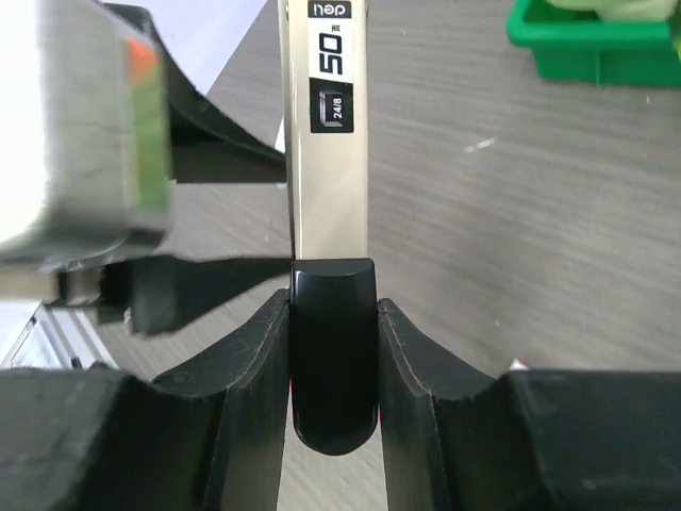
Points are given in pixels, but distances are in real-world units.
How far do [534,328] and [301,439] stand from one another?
19.7cm

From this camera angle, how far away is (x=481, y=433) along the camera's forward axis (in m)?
0.05

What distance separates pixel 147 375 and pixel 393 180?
0.33 meters

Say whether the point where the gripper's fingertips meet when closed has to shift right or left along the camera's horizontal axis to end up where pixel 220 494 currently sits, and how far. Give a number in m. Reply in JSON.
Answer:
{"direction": "left", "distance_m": 0.017}

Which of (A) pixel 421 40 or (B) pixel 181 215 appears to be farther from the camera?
(B) pixel 181 215

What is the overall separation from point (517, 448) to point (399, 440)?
0.06 metres

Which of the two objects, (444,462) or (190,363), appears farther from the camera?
(190,363)

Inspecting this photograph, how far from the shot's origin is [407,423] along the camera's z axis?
0.08 meters

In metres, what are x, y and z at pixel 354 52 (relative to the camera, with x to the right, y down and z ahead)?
(0.004, -0.060, 0.123)

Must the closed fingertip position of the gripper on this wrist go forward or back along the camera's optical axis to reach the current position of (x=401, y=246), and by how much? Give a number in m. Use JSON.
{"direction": "forward", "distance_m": 0.192}

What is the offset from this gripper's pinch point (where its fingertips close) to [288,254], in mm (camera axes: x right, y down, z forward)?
(-49, -18, 254)

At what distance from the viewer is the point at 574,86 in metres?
0.32

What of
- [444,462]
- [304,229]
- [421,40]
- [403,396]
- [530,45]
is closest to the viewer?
[444,462]

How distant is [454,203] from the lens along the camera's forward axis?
331mm

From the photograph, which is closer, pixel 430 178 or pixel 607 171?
pixel 607 171

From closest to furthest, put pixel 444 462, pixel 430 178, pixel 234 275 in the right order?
pixel 444 462
pixel 234 275
pixel 430 178

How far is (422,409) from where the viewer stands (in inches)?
2.65

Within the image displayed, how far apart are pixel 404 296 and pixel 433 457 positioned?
26.6 centimetres

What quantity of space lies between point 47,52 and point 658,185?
0.32 metres

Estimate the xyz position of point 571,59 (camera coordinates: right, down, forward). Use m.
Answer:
(0.160, -0.136, 0.287)

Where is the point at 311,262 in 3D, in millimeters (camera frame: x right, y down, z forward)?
(-9, 2, 125)

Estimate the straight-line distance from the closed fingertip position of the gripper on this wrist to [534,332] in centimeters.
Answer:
17.7

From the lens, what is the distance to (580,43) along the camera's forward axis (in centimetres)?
25.9

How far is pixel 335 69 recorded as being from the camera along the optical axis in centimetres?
12.2

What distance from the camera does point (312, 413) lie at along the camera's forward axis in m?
0.13

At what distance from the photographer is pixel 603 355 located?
24.5cm

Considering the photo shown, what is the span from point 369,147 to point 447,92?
8.5 centimetres
